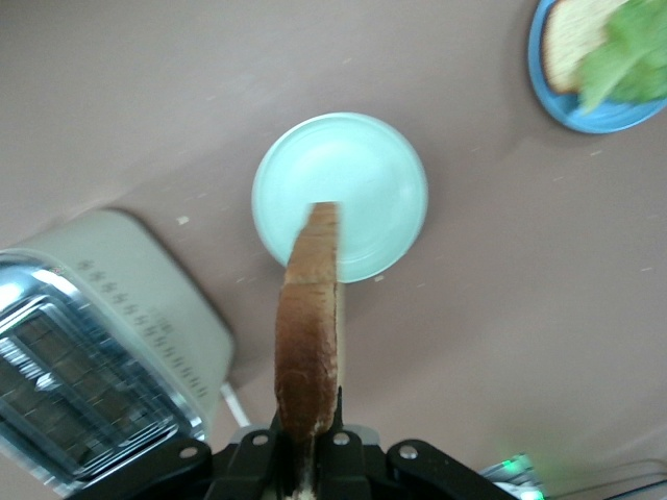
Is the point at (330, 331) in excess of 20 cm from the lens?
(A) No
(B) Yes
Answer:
A
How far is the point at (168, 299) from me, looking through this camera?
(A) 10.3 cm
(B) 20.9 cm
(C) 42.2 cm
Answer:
C
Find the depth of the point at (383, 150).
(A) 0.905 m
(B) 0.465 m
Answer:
B
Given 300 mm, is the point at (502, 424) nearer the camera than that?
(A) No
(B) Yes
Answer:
A
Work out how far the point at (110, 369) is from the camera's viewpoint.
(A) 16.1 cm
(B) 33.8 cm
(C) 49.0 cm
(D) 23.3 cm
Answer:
B
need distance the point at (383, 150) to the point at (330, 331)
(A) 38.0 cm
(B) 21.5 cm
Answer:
A
